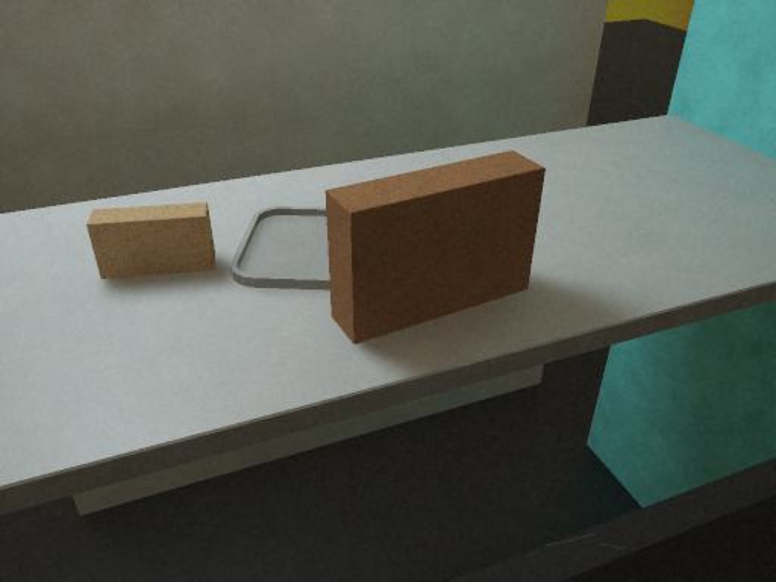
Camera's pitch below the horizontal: 33°
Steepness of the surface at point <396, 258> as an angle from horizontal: 90°
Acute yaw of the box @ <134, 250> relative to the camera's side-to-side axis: 10°
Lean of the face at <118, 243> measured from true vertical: 0°
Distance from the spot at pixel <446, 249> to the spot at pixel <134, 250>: 34.9cm
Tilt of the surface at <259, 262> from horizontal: 0°
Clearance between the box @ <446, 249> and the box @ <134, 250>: 16.8cm
